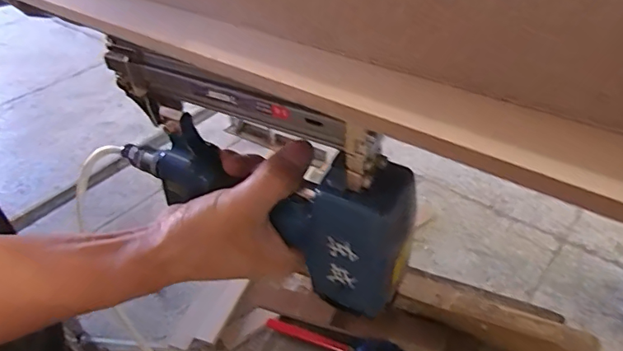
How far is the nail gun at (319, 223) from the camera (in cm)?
32.0
